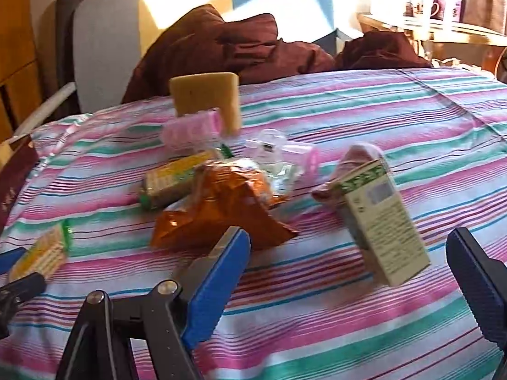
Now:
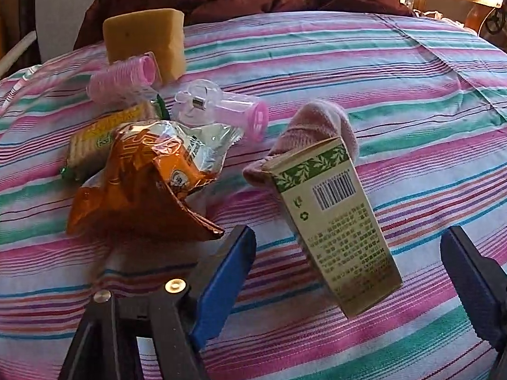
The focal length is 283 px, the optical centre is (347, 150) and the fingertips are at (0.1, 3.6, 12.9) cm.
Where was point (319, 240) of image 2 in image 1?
[372, 226]
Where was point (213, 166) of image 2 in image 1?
[284, 192]
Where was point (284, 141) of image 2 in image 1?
[338, 172]
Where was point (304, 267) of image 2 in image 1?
[357, 264]
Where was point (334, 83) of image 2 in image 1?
[369, 132]
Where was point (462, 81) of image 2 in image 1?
[476, 120]
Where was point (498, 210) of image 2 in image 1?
out of view
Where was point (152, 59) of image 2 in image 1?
[219, 114]
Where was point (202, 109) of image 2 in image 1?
[271, 152]
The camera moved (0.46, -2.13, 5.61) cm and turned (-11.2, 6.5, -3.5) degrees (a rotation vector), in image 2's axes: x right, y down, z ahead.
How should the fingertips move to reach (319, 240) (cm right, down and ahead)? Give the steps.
Same point in image 1: (372, 226)
Lens distortion: small
Corrected for the turn = (372, 226) rotated by (11.2, -6.5, 3.5) degrees = (337, 169)
Shift in y = 169 - 240 = -71 px
Pixels from centre = 169 - 150 = 19 px
Depth = (focal length * move down - pixels from centre * move ahead) / shift = (283 * (-2.13) - 19 * 5.61) / (-71) = (-602.79 - 106.59) / (-71) = -709.38 / (-71) = 10.0 cm
Right of the camera = (x - centre x) * depth / focal length = (319 - 347) * 10.0 / 283 = -1.0 cm
Down from the camera = (y - centre y) * depth / focal length = (240 - 150) * 10.0 / 283 = 3.2 cm
Offset = (right, down, depth) - fingertips = (-1.0, 3.2, 10.0) - (0.1, 3.6, 12.9) = (-1.1, -0.4, -2.9) cm
Would the fingertips close on that exact spot? maybe
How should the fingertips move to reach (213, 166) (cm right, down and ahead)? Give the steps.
Same point in image 1: (284, 192)
Lens distortion: too large to triangulate
Estimated depth ≈ 14.3 cm
Right of the camera ≈ -7.4 cm
Down from the camera ≈ 0.8 cm
Offset = (right, down, depth) - fingertips = (-7.4, 0.8, 14.3) - (0.1, 3.6, 12.9) = (-7.5, -2.8, 1.4) cm
Would the fingertips close on that exact spot? no
